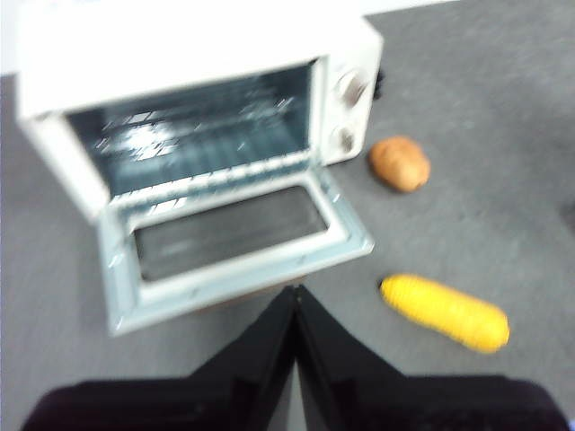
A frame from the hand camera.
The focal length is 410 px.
Input: Grasp planning: width of the potato located at <400, 163>? Say it as you would aloud.
Output: sixty-seven millimetres
Input: Is the oven door located at <234, 235> nearer the camera than the corn located at <445, 311>, or is it the reverse?
Output: the corn
Input: What's the distance from my viewpoint to the potato located at <400, 163>? Say it as you would aloud.
Output: five hundred twenty-eight millimetres
